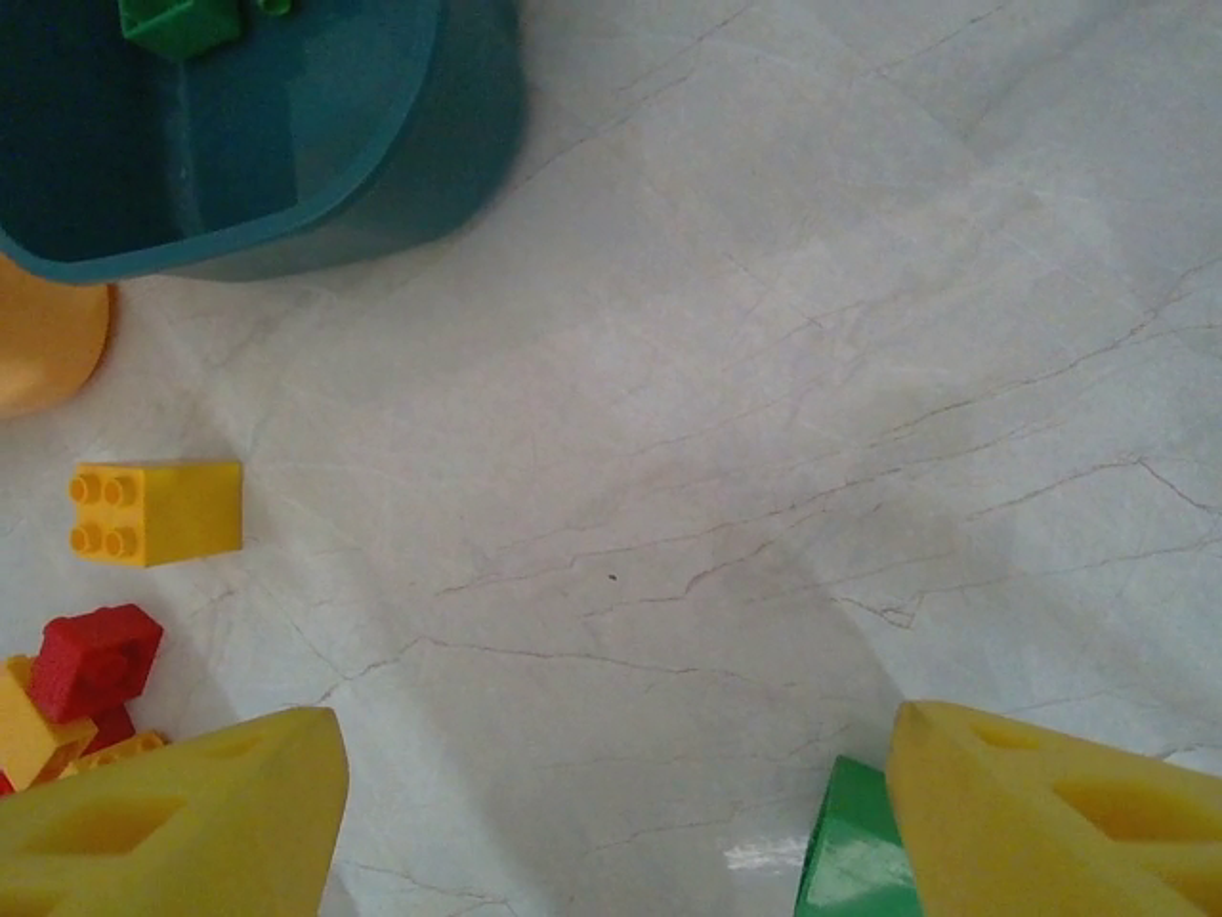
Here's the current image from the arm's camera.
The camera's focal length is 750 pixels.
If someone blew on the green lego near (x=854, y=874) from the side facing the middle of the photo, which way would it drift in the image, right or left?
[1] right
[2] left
[1] right
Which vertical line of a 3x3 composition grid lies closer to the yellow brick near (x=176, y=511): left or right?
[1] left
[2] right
[1] left
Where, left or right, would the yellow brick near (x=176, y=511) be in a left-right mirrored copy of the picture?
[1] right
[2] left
[1] right
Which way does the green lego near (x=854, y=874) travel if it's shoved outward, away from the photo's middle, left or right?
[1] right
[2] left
[1] right
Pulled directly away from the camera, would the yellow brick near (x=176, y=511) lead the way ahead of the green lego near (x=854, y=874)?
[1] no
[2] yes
[2] yes
